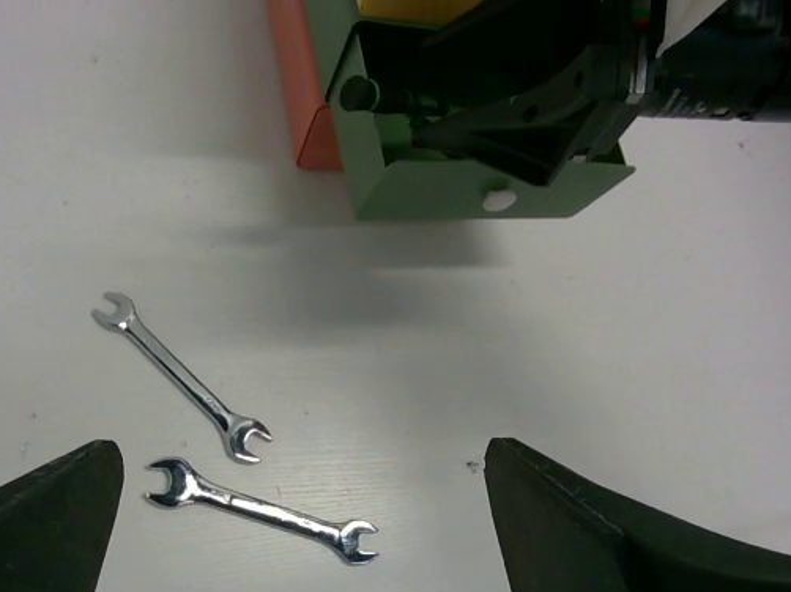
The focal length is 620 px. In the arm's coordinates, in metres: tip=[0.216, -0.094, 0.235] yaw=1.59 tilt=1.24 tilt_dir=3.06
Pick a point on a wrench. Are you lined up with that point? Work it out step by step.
Wrench: at (123, 320)
Spot straight below the gripper: (205, 540)
Gap right in the picture ≈ -0.062 m
Gap up in the picture ≈ 0.140 m
Picture right, in the arm's axes = (cos(yaw), sin(yaw)) = (cos(1.59), sin(1.59)) = (-0.019, 1.000)
Picture up, in the arm's axes = (-sin(yaw), cos(yaw)) = (-1.000, -0.019)
Move = gap right × picture right + gap up × picture up = -0.062 × (-0.019, 1.000) + 0.140 × (-1.000, -0.019) = (-0.139, -0.065) m
Goal = tip + move = (0.216, -0.094) + (-0.139, -0.065) = (0.077, -0.159) m
Distance to move = √((-0.139)² + (-0.065)²) = 0.153 m
Lined up (within 0.02 m)? 0.153 ≥ 0.02, so no
